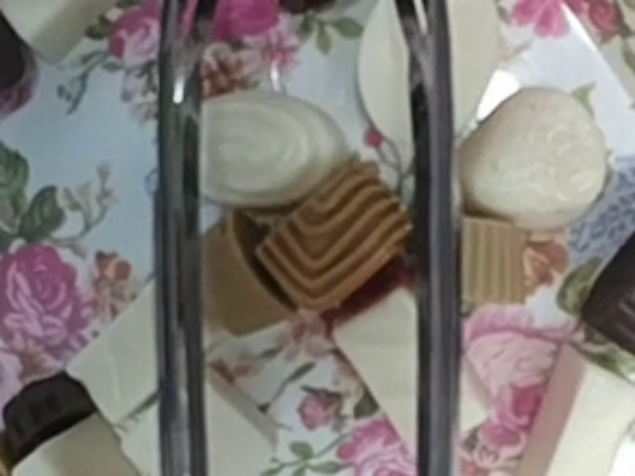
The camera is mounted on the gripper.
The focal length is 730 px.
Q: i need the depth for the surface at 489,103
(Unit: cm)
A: 15.4
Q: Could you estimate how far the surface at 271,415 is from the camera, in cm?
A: 16.8
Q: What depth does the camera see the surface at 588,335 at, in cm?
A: 15.7
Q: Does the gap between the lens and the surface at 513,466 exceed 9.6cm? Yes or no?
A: yes
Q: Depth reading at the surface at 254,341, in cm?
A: 16.7
